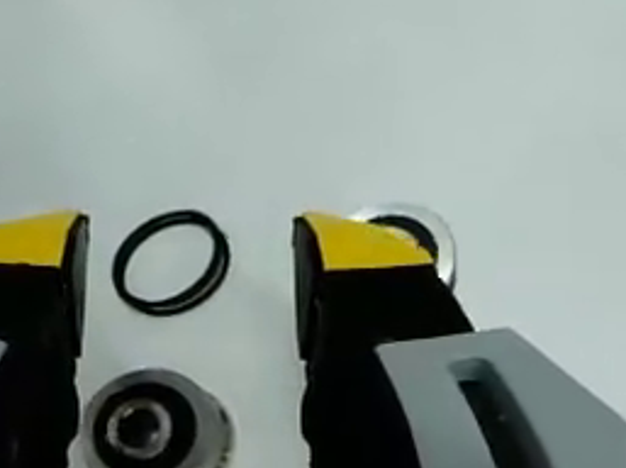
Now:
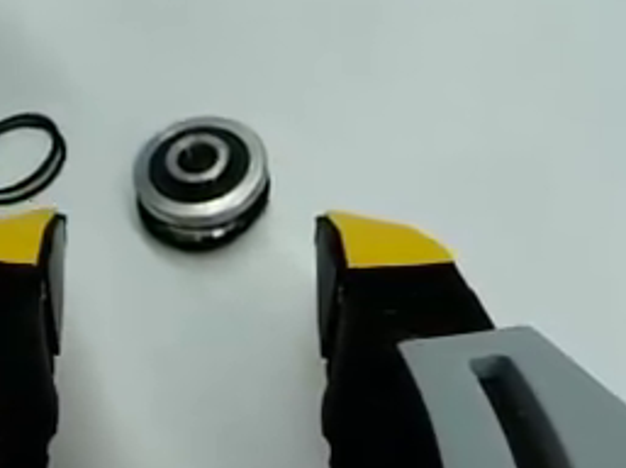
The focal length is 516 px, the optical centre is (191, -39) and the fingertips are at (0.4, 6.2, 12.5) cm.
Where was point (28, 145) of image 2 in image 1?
[187, 247]
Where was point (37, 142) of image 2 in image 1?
[197, 243]
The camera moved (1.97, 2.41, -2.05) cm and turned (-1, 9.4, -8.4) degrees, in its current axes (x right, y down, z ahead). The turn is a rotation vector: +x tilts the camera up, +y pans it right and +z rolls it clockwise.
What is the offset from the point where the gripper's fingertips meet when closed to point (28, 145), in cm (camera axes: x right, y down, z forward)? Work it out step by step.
In image 1: (187, 247)
Lens distortion: too large to triangulate
Depth by eye ≈ 19.2 cm
Right of the camera ≈ -6.6 cm
Down from the camera ≈ 7.4 cm
From the fingertips = (right, down, depth) − fingertips = (-6.6, 7.4, 19.2) − (0.4, 6.2, 12.5) = (-7.0, 1.2, 6.7) cm
Between the fingers? no
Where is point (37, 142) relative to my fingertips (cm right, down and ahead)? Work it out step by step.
In image 1: (197, 243)
Lens distortion: too large to triangulate
Depth by eye ≈ 19.3 cm
Right of the camera ≈ -6.2 cm
Down from the camera ≈ 7.3 cm
From the fingertips = (right, down, depth) − fingertips = (-6.2, 7.3, 19.3) − (0.4, 6.2, 12.5) = (-6.6, 1.1, 6.8) cm
Between the fingers? no
